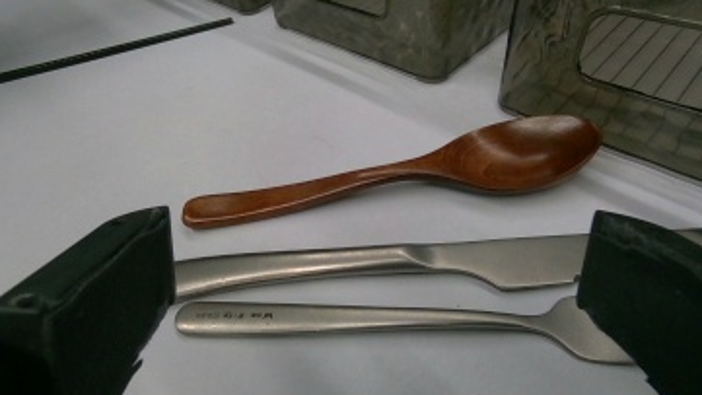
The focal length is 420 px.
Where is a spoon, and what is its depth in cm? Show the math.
Location: (516, 154)
Endpoints: (183, 212), (600, 142)
Apparent size = sqrt((600 - 183)**2 + (212 - 142)**2) = 423 px
True size ~ 18.0 cm
Distance = focal length * true size / apparent size = 420 * 18.0 / 423 = 17.9 cm
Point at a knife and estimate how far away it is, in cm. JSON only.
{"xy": [516, 263], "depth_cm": 15.5}
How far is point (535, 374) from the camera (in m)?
0.129
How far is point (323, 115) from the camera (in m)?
0.235
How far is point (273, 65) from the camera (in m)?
0.281
